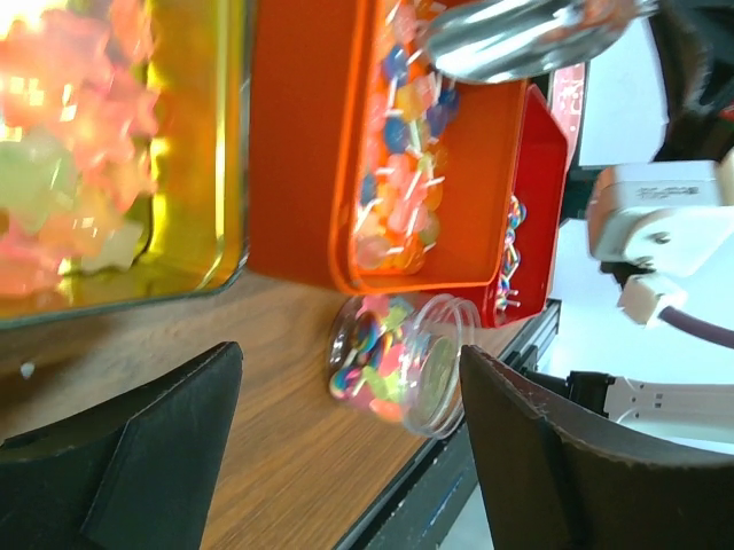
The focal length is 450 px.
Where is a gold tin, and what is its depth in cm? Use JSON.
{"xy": [192, 245], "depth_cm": 14.0}
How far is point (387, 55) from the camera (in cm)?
25.4
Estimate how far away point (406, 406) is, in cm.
24.3
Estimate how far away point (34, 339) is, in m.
0.133
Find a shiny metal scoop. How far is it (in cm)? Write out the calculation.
Position in the image: (479, 42)
Edges: (422, 41), (614, 41)
Apparent size = 614 − 422 = 192 px
Physical size ≈ 11.1 cm
Depth = focal length × physical size ÷ apparent size = 450 × 11.1 ÷ 192 = 26.0 cm
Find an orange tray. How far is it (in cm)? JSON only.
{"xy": [312, 57], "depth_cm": 16.7}
